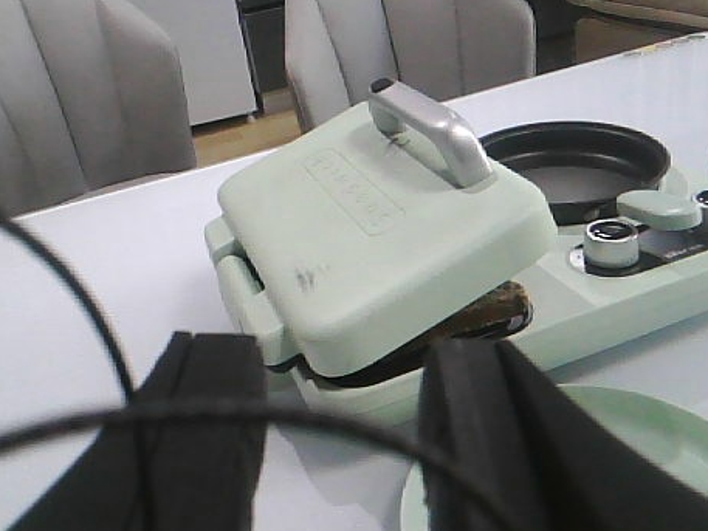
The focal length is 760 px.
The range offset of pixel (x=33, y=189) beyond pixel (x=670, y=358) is 43.5 inches.
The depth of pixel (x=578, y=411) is 3.6 inches.
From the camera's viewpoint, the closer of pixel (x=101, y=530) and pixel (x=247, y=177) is pixel (x=101, y=530).
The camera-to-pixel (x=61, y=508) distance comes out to 3.0 inches.
